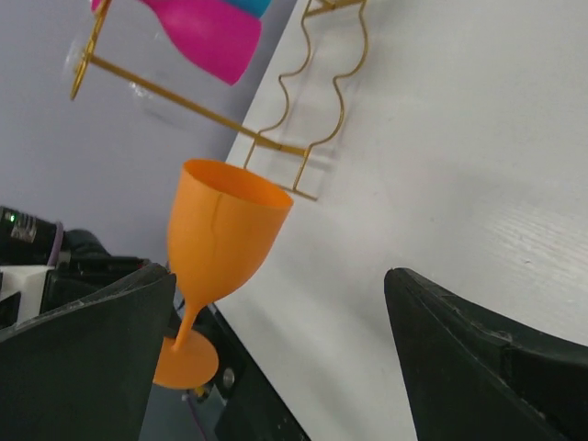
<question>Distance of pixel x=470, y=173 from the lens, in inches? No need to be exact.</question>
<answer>Approx. 17 inches.</answer>
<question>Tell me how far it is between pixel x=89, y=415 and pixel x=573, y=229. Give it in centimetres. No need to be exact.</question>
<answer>Approx. 38 centimetres.</answer>
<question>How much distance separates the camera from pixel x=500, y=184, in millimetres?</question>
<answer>Approx. 396 millimetres.</answer>
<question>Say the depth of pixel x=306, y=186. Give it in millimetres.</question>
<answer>Approx. 620 millimetres.</answer>
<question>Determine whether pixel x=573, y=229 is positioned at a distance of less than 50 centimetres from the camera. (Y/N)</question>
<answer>Y.</answer>
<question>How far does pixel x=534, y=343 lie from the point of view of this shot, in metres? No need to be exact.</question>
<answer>Approx. 0.07 metres.</answer>
